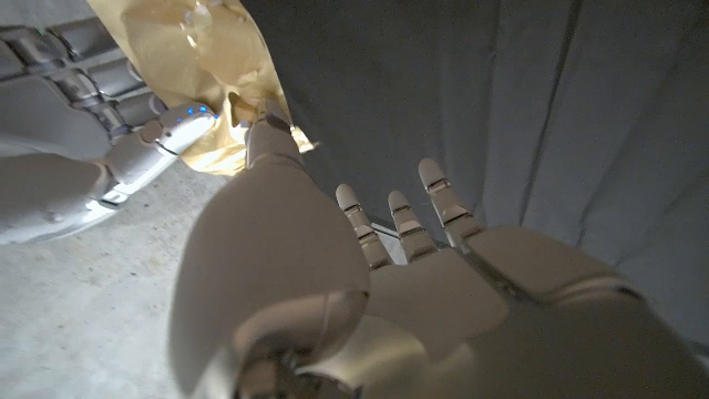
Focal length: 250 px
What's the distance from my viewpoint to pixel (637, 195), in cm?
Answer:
39.1 cm.
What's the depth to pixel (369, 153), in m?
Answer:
0.691 m.
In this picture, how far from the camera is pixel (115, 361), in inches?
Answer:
29.4 in.
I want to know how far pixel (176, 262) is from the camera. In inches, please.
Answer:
32.1 in.
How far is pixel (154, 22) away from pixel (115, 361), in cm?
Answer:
100.9 cm.
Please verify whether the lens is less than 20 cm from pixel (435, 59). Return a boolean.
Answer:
False
